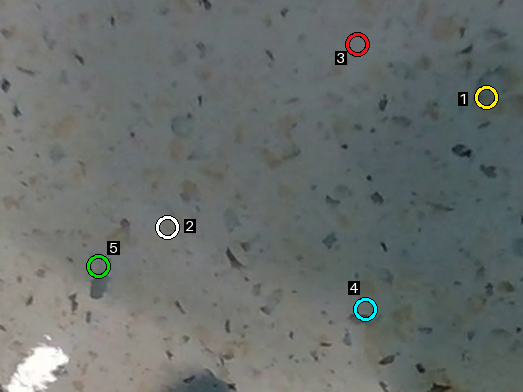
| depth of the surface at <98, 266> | 12.0 cm |
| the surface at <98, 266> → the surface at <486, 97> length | 7.1 cm |
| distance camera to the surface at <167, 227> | 11.6 cm |
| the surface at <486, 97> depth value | 10.3 cm |
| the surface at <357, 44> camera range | 10.7 cm |
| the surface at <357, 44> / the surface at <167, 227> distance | 4.4 cm |
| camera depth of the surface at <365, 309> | 11.0 cm |
